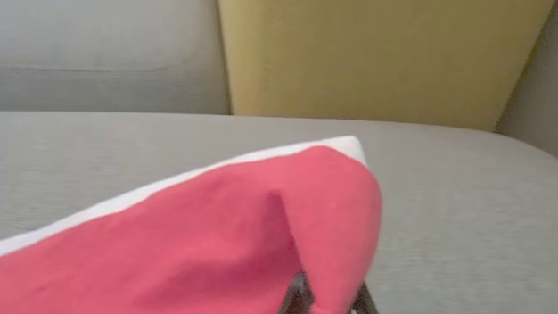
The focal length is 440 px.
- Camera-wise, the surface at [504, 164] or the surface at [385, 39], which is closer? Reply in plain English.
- The surface at [504, 164] sits closer.
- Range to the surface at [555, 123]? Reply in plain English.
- The surface at [555, 123] sits about 441 mm away.
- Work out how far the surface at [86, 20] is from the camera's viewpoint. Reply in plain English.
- Somewhere near 506 mm.
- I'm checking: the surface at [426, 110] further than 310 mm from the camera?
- Yes
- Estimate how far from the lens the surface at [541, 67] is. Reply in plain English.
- Roughly 462 mm.
